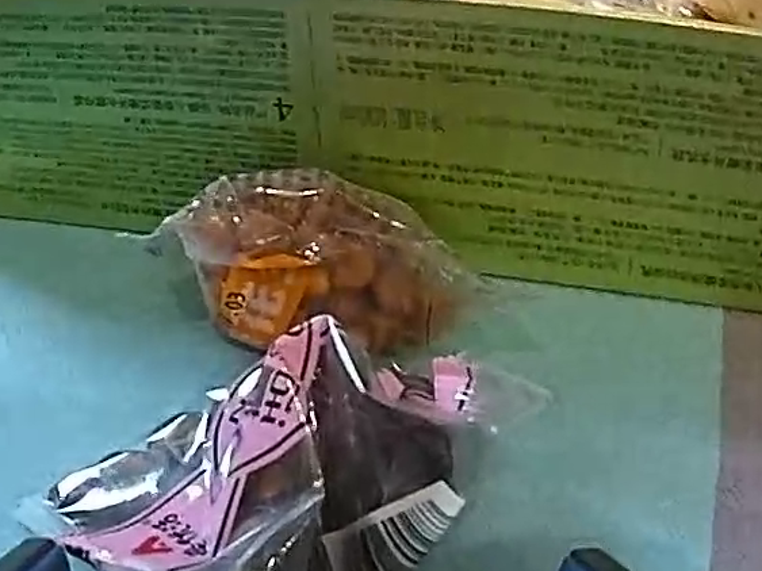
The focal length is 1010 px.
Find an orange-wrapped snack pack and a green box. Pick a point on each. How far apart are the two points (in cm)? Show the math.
Orange-wrapped snack pack: at (284, 246), depth ~ 19.4 cm
Green box: at (20, 64), depth ~ 23.1 cm
Difference across the image ~ 8.1 cm
Depth difference = 23.1 - 19.4 = 3.7 cm
Total distance = sqrt(difference across the image**2 + depth difference**2) = sqrt(8.1**2 + 3.7**2) = 8.9 cm
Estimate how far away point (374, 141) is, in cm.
21.7
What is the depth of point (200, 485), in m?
0.141
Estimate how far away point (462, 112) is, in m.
0.206
